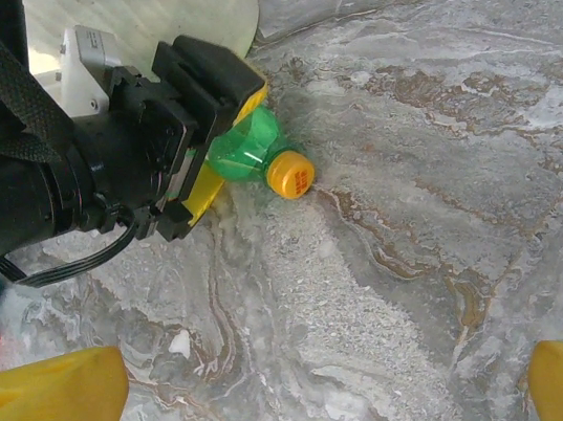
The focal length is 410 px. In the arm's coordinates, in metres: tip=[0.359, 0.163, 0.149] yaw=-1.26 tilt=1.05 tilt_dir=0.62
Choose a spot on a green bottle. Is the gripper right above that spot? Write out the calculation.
Green bottle: pixel (254, 152)
Where the gripper would land: (457, 404)
Gap right in the image ≈ -0.102 m
Gap up in the image ≈ 0.162 m
Image right, in the arm's axes = (cos(yaw), sin(yaw)) = (cos(-1.26), sin(-1.26)) = (0.306, -0.952)
Image up, in the arm's axes = (-sin(yaw), cos(yaw)) = (0.952, 0.306)
Move = gap right × image right + gap up × image up = -0.102 × (0.306, -0.952) + 0.162 × (0.952, 0.306) = (0.123, 0.147) m
Goal = tip + move = (0.359, 0.163) + (0.123, 0.147) = (0.482, 0.310) m
Length of the move = √(0.123² + 0.147²) = 0.192 m
Lined up (within 0.02 m)? 0.192 ≥ 0.02, so no
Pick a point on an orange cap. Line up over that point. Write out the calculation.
Orange cap: pixel (291, 173)
Where the gripper would land: (457, 404)
Gap right in the image ≈ -0.073 m
Gap up in the image ≈ 0.136 m
Image right, in the arm's axes = (cos(yaw), sin(yaw)) = (cos(-1.26), sin(-1.26)) = (0.306, -0.952)
Image up, in the arm's axes = (-sin(yaw), cos(yaw)) = (0.952, 0.306)
Move = gap right × image right + gap up × image up = -0.073 × (0.306, -0.952) + 0.136 × (0.952, 0.306) = (0.107, 0.111) m
Goal = tip + move = (0.359, 0.163) + (0.107, 0.111) = (0.466, 0.274) m
Length of the move = √(0.107² + 0.111²) = 0.154 m
Lined up before the move (within 0.02 m)? 0.154 ≥ 0.02, so no
